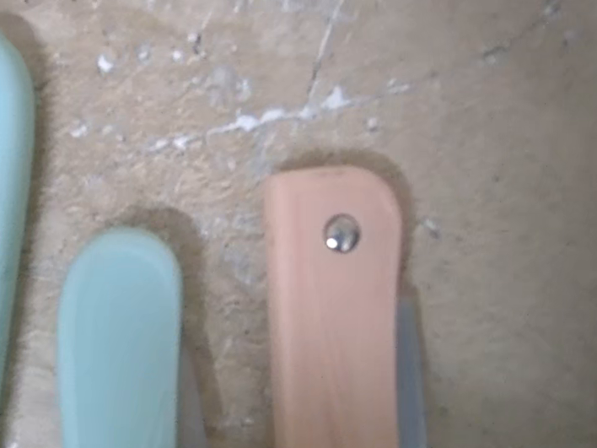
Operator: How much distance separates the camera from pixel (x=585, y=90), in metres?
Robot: ~0.11 metres
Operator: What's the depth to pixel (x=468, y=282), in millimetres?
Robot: ~108 millimetres
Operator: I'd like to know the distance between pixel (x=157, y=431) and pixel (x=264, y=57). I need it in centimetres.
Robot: ~7 centimetres
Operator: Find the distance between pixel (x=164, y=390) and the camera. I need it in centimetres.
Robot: ~9 centimetres
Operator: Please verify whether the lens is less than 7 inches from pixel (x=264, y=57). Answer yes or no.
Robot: yes
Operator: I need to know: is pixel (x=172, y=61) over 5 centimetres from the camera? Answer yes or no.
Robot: yes
